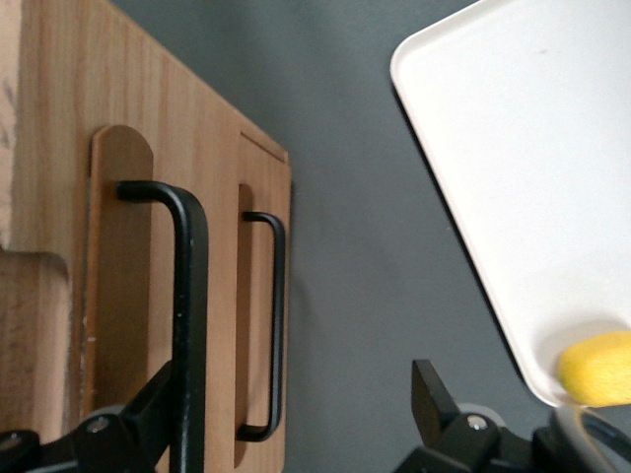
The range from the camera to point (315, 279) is 16.0 in.
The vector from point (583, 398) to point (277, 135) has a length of 14.8 in.
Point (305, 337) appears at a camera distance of 16.0 in.
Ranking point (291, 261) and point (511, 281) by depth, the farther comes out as point (291, 261).
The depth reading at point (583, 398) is 12.2 in.
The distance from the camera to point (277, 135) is 16.5 in.
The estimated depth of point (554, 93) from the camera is 13.9 in.
